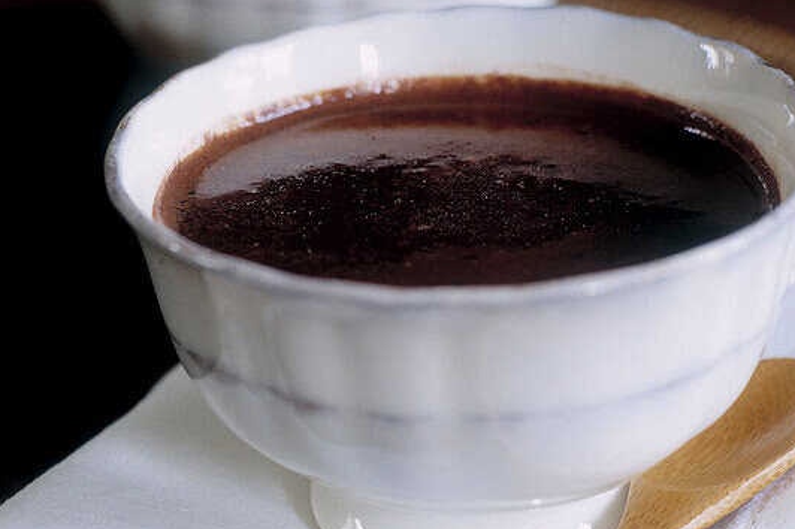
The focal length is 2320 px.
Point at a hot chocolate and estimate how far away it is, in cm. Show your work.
Position in the image: (466, 181)
Edge pixels: (160, 192), (771, 171)
Apparent span = √((771 − 160)² + (192 − 171)²) = 611 px
True span ≈ 9.0 cm
Depth = focal length × true span ÷ apparent span = 2320 × 9.0 ÷ 611 = 34.2 cm
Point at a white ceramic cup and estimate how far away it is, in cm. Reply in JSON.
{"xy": [526, 357], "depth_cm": 29.0}
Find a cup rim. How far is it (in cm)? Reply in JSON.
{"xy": [459, 290], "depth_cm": 28.5}
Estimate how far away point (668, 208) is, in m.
0.33
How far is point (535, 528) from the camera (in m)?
0.33
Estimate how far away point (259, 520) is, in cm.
33.6
